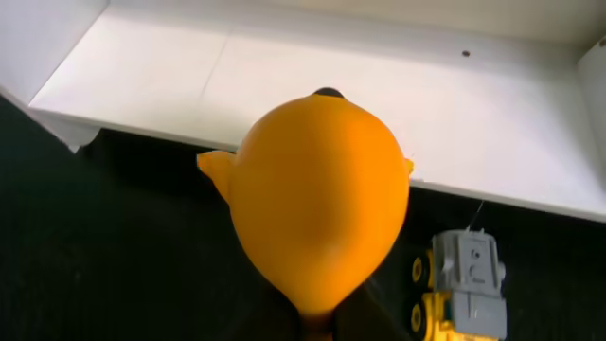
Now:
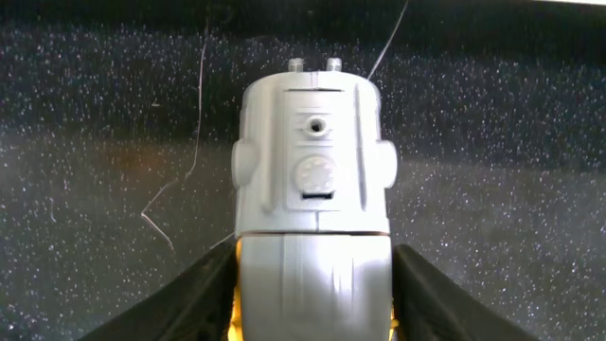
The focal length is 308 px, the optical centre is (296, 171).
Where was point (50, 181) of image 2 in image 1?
hidden
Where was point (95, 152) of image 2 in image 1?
hidden
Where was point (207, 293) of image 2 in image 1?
on the gripper
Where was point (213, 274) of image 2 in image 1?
on the gripper
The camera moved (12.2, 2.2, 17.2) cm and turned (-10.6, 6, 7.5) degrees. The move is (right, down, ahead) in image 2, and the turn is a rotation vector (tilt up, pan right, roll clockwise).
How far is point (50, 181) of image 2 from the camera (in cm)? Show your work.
Same point in image 1: hidden, so can't triangulate
Depth ≈ 15.3 cm
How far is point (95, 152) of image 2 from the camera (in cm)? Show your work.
Same point in image 1: hidden, so can't triangulate
Depth ≈ 15.8 cm
